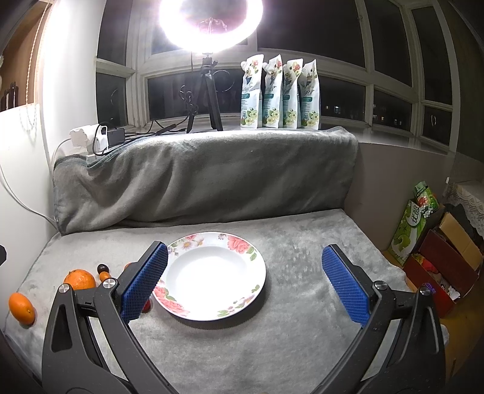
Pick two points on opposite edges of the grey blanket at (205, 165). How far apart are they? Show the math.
Physical size ≈ 20.1 cm
Edge pixels: (203, 132), (210, 223)
Size in pixels = √((210 - 203)² + (223 - 132)²) = 91 px
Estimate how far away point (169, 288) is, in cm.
23.7
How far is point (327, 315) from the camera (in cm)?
19.5
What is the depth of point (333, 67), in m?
0.934
